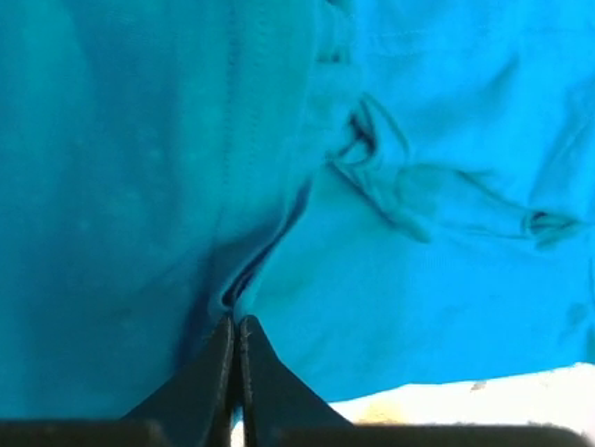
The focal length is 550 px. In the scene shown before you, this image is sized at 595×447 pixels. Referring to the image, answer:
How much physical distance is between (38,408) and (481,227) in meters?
0.19

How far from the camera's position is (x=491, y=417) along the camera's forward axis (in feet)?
0.94

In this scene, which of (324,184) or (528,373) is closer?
(324,184)

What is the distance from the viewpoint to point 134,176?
14.2cm

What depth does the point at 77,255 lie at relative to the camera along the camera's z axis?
0.461 feet

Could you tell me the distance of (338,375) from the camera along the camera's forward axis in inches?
8.29

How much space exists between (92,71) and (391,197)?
0.11 m

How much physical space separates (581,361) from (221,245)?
9.69 inches

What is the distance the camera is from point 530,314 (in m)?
0.28

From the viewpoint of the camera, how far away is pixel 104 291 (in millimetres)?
145

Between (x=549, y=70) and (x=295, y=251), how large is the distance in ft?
0.47

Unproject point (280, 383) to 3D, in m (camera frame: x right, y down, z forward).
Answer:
(-0.003, 0.028, 0.095)

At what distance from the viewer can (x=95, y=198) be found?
14.0cm

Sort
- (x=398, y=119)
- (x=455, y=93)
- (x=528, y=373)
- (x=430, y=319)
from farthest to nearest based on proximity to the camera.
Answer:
1. (x=528, y=373)
2. (x=430, y=319)
3. (x=455, y=93)
4. (x=398, y=119)

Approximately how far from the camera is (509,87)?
0.23m

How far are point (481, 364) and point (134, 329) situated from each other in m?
0.18

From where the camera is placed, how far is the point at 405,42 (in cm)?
19.4

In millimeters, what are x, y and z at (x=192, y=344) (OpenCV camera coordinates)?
(-31, 36, 159)

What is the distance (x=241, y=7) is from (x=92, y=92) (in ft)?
0.14

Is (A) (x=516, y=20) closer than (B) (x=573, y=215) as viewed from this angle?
Yes

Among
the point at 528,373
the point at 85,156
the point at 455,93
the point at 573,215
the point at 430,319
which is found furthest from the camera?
the point at 528,373

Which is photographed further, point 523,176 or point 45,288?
point 523,176

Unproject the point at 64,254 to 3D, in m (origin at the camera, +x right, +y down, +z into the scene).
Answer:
(-0.062, 0.008, 0.139)
